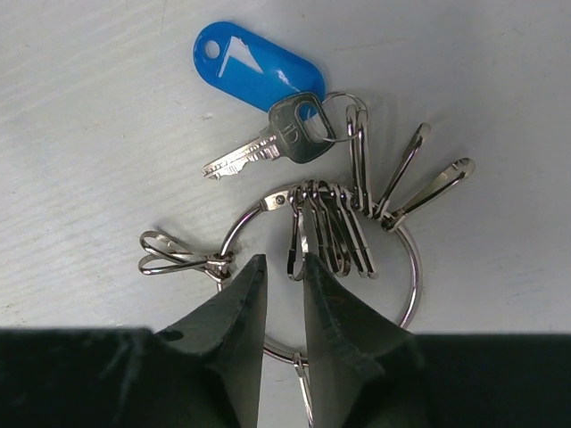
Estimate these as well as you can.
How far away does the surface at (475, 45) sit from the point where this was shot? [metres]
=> I'd say 0.13 m.
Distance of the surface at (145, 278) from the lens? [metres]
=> It's 0.17 m away.
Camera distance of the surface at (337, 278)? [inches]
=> Approximately 6 in.
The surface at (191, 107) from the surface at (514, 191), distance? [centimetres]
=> About 12 cm apart.
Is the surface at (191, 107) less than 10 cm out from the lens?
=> no
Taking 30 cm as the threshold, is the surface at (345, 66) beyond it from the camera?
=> no
